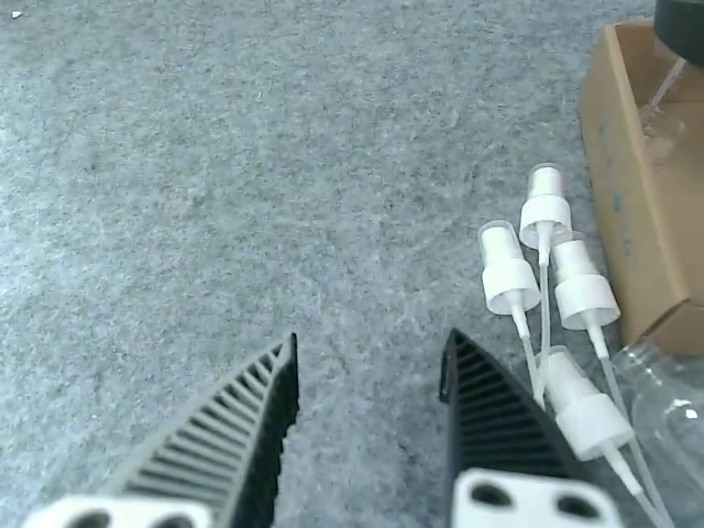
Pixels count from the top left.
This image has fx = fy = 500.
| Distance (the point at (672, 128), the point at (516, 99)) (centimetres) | 7.3 |
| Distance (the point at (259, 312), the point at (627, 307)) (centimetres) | 15.0 |
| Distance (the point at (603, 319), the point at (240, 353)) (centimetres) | 14.7 |
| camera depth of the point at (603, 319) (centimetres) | 19.1 |
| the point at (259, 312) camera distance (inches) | 8.7 |
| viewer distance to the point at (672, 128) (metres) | 0.236 |
